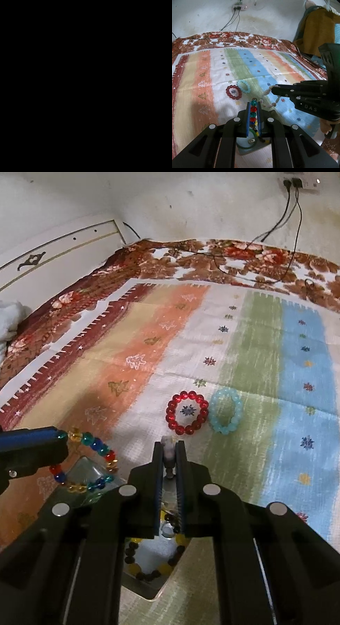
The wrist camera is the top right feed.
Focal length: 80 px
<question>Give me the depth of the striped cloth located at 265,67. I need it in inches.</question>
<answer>The camera is 21.0 inches from the striped cloth located at 265,67.</answer>
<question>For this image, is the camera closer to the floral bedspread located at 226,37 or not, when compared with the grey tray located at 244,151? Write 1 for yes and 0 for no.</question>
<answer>0</answer>
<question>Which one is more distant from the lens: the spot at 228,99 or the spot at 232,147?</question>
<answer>My answer is the spot at 228,99.</answer>
